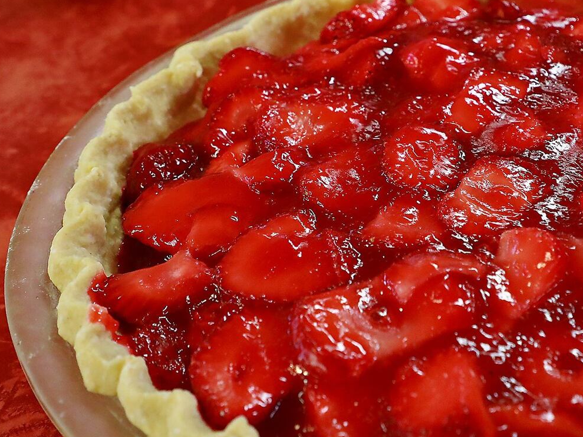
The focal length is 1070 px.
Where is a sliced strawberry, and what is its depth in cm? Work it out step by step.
Pixel: (378, 322)
Endpoints: (295, 341), (474, 301)
Size in the image = √((474 − 295)² + (341 − 301)²) = 183 px
Actual size ≈ 4.5 cm
Distance from the camera = focal length × actual size / size in the image = 1070 × 4.5 / 183 = 26.3 cm
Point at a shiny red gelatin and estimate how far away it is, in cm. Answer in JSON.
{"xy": [498, 232], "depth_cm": 28.2}
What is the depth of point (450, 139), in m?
0.31
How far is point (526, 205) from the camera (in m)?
0.29
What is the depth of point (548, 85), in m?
0.33
